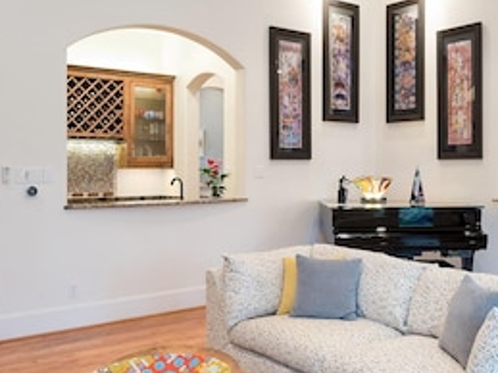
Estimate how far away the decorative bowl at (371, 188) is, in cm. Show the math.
Edge pixels: (351, 181), (391, 184)
Real span: about 39.8 cm
Span in pixels = sqrt((391 - 351)^2 + (184 - 181)^2) = 40 px
Focal length: about 610 px
Distance = focal length * real span / span in pixels = 610 * 39.8 / 40 = 607.0 cm
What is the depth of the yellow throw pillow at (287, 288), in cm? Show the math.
Edge pixels: (292, 254), (285, 315)
Real span: about 37.3 cm
Span in pixels = sqrt((292 - 285)^2 + (315 - 254)^2) = 61 px
Distance = focal length * real span / span in pixels = 610 * 37.3 / 61 = 373.0 cm
